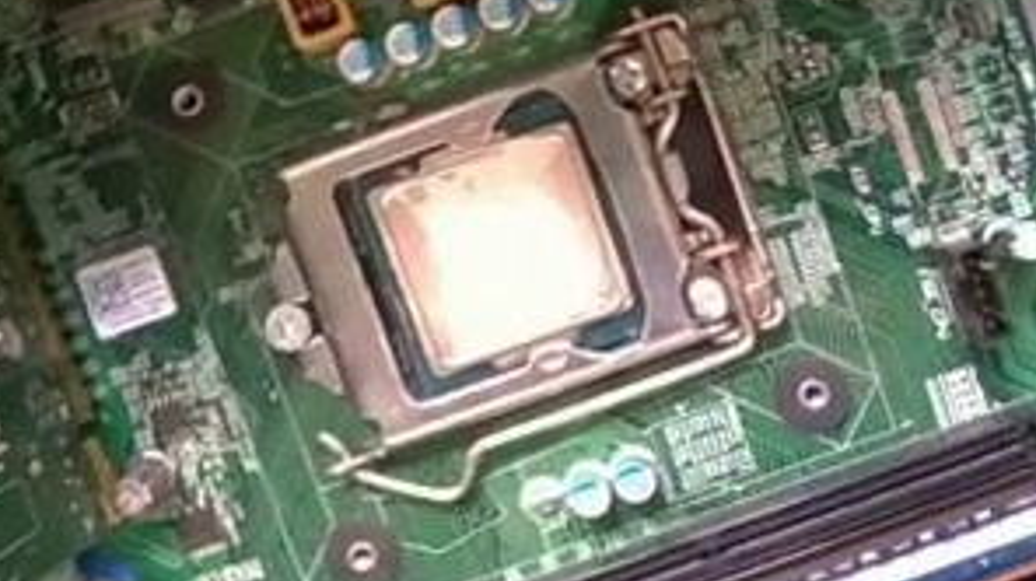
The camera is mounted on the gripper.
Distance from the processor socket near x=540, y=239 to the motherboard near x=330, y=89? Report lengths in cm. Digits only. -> 4.0
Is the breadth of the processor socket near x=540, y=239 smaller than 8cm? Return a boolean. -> True
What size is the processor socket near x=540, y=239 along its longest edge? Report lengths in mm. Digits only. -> 74
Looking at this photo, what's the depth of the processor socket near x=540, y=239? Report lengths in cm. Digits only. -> 20.9
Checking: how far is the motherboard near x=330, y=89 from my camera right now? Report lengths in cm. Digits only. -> 21.1
